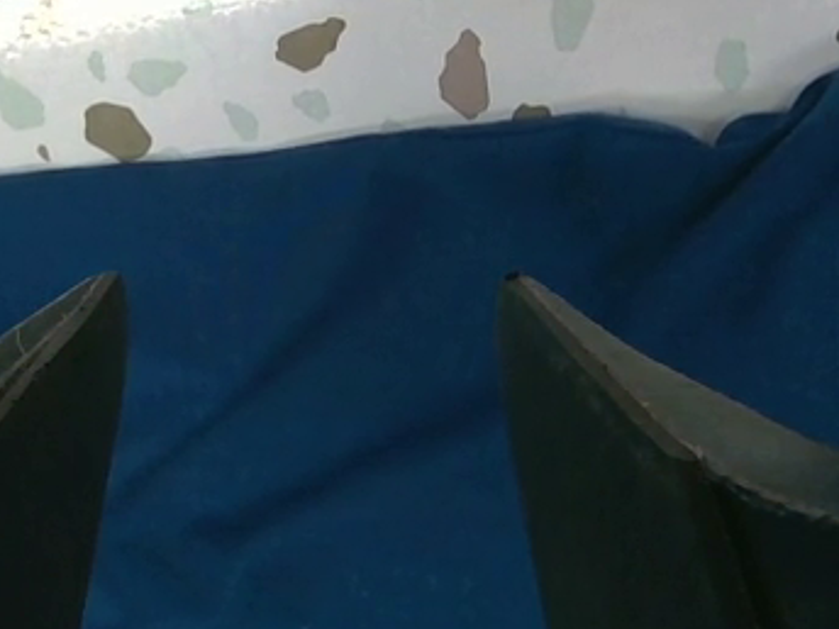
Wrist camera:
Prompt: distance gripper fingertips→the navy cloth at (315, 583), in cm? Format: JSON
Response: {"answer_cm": 15.0}

